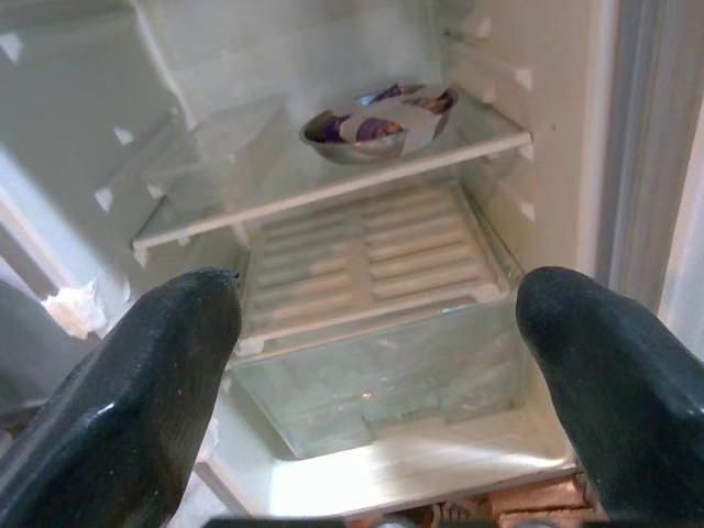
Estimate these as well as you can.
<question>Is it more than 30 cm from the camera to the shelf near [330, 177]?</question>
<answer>yes</answer>
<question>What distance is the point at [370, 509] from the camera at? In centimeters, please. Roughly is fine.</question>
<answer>58 cm</answer>
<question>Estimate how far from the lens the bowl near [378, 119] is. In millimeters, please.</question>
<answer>424 mm</answer>
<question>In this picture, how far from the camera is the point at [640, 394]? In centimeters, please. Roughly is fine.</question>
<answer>6 cm</answer>
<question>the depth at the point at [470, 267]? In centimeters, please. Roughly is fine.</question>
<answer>51 cm</answer>
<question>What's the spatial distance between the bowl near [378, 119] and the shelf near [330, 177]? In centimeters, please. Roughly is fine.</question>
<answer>7 cm</answer>
